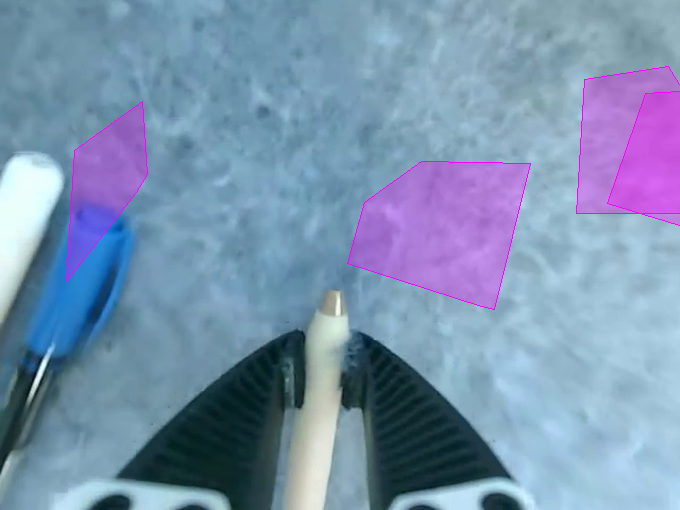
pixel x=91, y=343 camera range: 13.3cm
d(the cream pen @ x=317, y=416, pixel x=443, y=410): 3.9cm
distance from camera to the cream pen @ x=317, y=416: 12.3cm
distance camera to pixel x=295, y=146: 11.2cm
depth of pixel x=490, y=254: 12.1cm
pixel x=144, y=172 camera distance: 11.5cm
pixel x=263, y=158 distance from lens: 11.3cm
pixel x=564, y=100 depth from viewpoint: 10.7cm
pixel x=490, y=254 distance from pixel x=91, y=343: 11.0cm
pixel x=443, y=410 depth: 9.7cm
